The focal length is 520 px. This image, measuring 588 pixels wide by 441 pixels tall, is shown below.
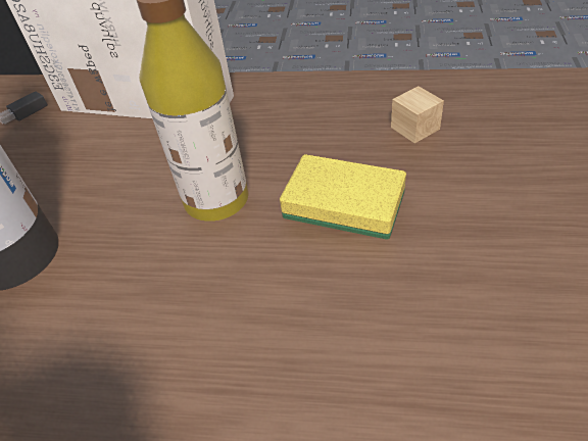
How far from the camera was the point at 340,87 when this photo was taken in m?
0.58

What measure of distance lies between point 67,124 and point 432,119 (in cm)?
39.1

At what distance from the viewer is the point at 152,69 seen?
0.36m

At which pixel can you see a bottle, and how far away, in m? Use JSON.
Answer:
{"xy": [190, 107], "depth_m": 0.374}

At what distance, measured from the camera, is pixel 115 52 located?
52.0 cm

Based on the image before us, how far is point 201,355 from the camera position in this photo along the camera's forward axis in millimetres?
366

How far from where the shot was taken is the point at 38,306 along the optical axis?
0.41 metres

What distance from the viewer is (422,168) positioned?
47.8 centimetres

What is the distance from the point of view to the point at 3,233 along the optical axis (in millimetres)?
394

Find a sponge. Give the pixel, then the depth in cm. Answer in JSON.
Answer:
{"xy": [344, 196], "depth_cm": 42.8}

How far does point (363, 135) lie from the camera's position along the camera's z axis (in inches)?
20.49

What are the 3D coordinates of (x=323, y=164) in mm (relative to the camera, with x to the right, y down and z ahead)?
(26, -49, 458)

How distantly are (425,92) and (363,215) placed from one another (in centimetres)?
16.7

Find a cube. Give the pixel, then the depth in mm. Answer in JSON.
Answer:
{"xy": [417, 113], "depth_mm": 480}

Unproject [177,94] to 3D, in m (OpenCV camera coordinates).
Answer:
(-0.081, -0.087, 0.365)

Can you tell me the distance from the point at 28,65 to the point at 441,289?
53.76 inches

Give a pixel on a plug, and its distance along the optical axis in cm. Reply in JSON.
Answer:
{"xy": [22, 107], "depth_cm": 58.8}
